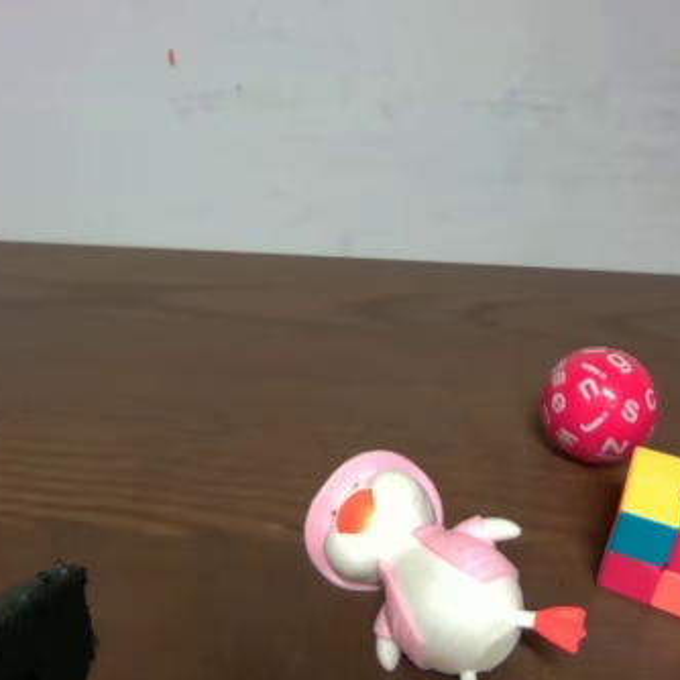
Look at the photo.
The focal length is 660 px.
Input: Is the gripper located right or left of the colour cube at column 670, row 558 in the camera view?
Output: Left.
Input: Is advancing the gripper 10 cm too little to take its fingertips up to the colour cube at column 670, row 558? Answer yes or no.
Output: Yes.
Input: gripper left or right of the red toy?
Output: Left.
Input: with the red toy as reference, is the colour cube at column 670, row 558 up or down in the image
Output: Down.
